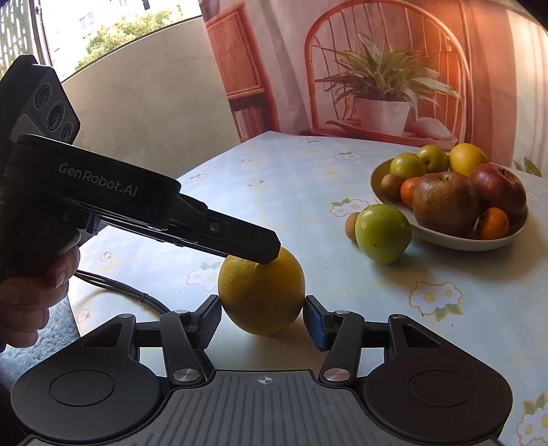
Quick check: the large yellow citrus located at <261, 297> wider than 6cm? Return a boolean.
Answer:
false
ok so the large yellow citrus located at <261, 297> and the small brown fruit located at <349, 222>, which one is further away from the camera in this shot
Answer:
the small brown fruit
Distance of the large yellow citrus located at <261, 297> relative to the yellow lemon located at <465, 157>? Give it in cm.
Answer:
~28.6cm
